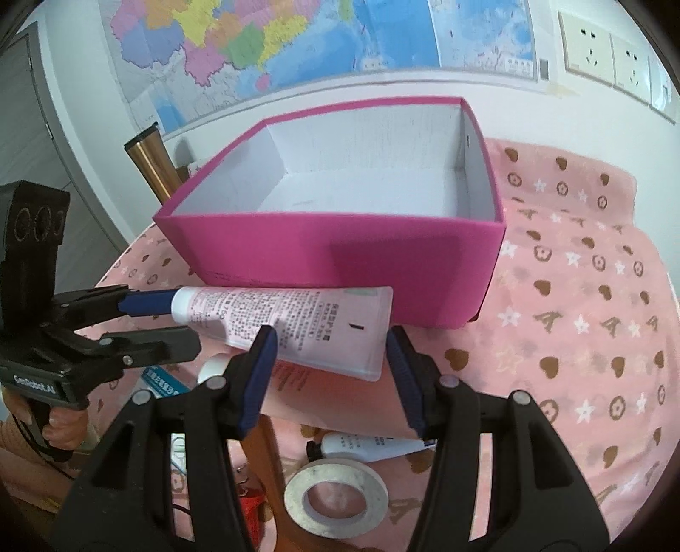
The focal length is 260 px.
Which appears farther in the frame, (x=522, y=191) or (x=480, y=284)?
(x=522, y=191)

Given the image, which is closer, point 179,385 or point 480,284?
point 480,284

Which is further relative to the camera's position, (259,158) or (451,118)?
(259,158)

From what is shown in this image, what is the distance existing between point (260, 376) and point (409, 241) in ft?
0.308

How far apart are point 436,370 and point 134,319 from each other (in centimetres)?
35.5

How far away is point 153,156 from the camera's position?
0.399 metres

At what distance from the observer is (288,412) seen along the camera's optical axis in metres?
0.140

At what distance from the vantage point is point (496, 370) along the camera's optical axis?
0.479 ft

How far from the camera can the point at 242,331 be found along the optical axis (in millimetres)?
136

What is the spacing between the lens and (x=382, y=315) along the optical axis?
0.123 metres

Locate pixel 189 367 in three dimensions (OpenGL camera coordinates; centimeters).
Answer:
(-13.4, -9.6, -21.0)

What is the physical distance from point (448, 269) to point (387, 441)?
0.342ft

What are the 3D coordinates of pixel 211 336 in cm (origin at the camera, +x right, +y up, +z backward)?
(-7.4, -4.4, -14.8)

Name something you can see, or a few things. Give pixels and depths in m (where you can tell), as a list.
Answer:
- pink-clothed desk [573, 340]
- open box [340, 246]: 0.150 m
- tape roll [336, 501]

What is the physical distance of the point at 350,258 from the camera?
0.508 feet

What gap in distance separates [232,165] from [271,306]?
251mm

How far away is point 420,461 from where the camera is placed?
0.120 metres

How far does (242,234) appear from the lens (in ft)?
0.574
